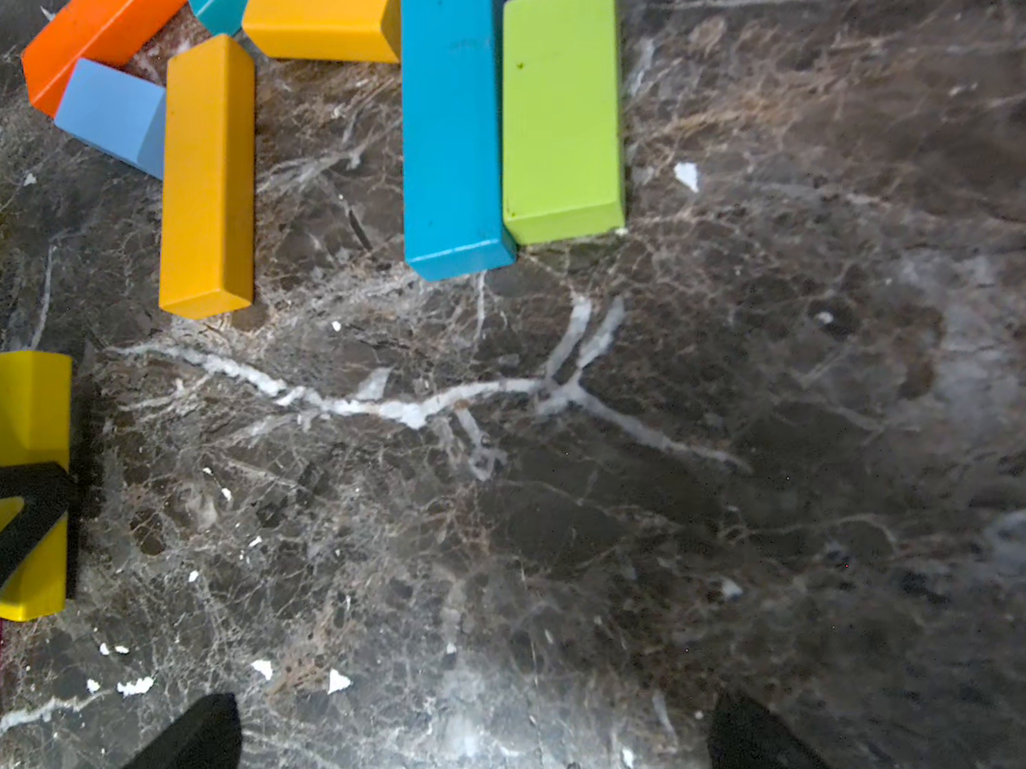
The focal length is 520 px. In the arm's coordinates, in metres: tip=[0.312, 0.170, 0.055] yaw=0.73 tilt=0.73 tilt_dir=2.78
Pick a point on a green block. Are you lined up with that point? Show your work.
Green block: at (563, 70)
Going straight down, the gripper lands at: (538, 657)
Gap right in the picture ≈ 0.014 m
Gap up in the picture ≈ 0.140 m
Picture right, in the arm's axes = (cos(yaw), sin(yaw)) = (cos(0.73), sin(0.73)) = (0.745, 0.667)
Picture up, in the arm's axes = (-sin(yaw), cos(yaw)) = (-0.667, 0.745)
Move = gap right · picture right + gap up · picture up = 0.014 · (0.745, 0.667) + 0.140 · (-0.667, 0.745) = (-0.083, 0.114) m
Target = tip + move = (0.312, 0.170) + (-0.083, 0.114) = (0.229, 0.284) m
Distance to move = √((-0.083)² + 0.114²) = 0.141 m
Lined up (within 0.02 m)? 0.141 ≥ 0.02, so no
